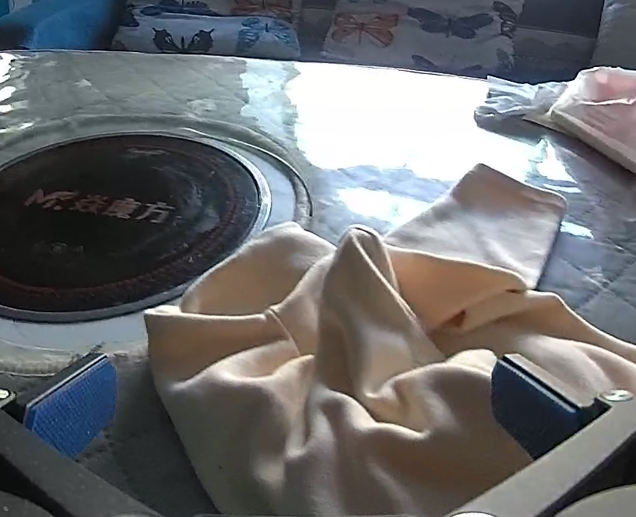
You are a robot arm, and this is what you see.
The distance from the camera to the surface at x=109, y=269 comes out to 32 centimeters.
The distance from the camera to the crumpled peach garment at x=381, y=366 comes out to 20 centimeters.
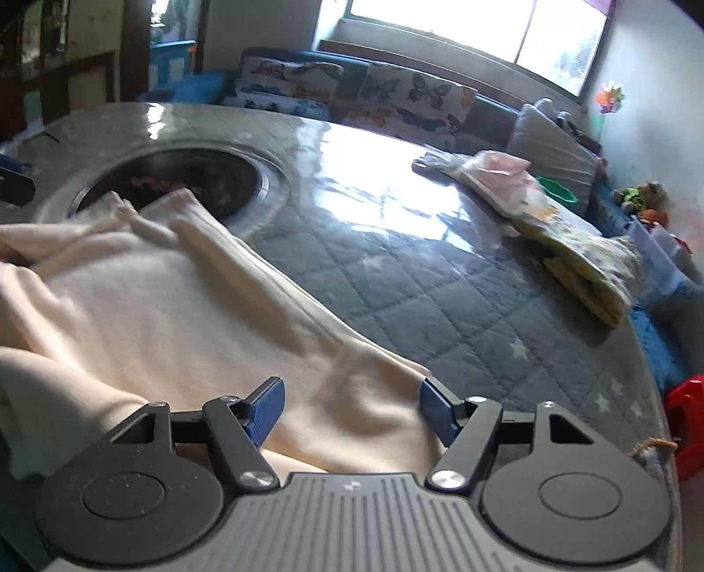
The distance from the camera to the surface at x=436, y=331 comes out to 23 centimeters.
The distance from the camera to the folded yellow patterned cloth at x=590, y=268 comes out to 29 centimeters.
